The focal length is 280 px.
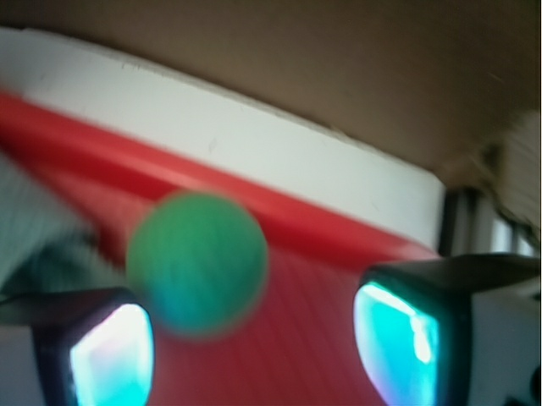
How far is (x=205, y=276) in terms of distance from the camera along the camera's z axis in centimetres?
7.3

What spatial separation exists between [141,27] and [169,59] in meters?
0.016

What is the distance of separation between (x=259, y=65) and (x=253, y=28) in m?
0.016

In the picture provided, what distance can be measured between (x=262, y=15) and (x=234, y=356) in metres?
0.118

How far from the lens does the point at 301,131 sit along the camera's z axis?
12.9 cm

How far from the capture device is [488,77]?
0.084 meters

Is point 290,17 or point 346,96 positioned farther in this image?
point 346,96

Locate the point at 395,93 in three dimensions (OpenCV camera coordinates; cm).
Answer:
(5.2, -4.3, 10.3)

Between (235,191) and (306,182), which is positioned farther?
(306,182)

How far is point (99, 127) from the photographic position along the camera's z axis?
3.64 inches

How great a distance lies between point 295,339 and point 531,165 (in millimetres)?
140

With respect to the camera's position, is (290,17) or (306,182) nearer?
(290,17)

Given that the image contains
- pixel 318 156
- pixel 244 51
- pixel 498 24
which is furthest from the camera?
pixel 318 156

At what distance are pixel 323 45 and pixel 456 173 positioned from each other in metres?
0.092

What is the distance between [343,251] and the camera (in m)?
0.104

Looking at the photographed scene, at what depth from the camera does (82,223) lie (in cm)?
8.0

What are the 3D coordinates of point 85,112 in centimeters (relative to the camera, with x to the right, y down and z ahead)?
(-7.1, -3.9, 11.2)

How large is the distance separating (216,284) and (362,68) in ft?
0.289

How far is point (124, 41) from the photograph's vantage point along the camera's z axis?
11.4 cm

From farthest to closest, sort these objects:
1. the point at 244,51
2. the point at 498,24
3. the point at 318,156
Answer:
the point at 318,156 → the point at 244,51 → the point at 498,24

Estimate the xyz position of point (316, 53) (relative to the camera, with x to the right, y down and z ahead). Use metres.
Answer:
(0.021, -0.055, 0.097)

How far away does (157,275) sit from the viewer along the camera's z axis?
7.3cm

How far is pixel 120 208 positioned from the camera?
10.3cm
